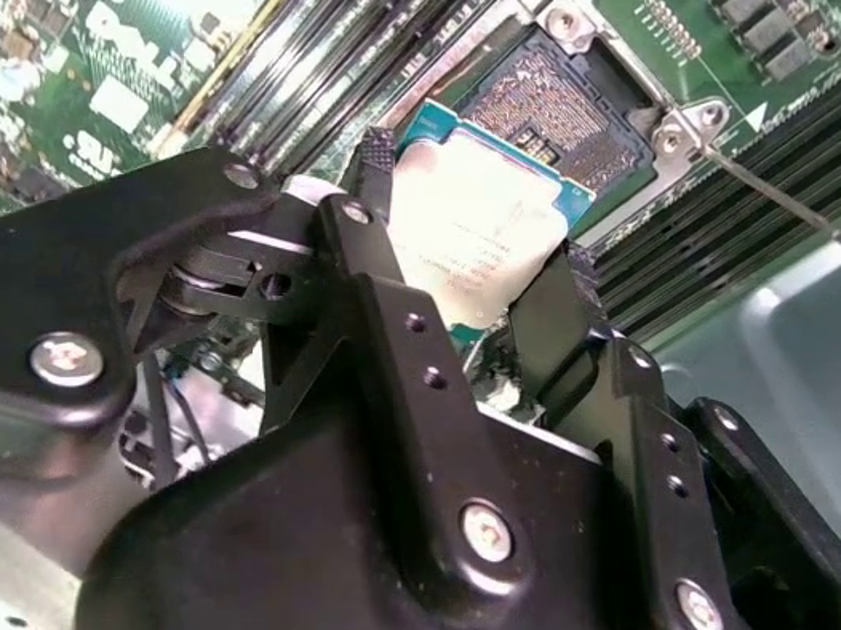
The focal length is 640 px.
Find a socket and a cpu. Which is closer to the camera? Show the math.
Socket: at (563, 91), depth ≈ 17.1 cm
Cpu: at (483, 235), depth ≈ 14.6 cm
Depths: 14.6 < 17.1
Closer: cpu
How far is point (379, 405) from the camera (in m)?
0.07
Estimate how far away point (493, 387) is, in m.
0.22
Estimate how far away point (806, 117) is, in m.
0.17
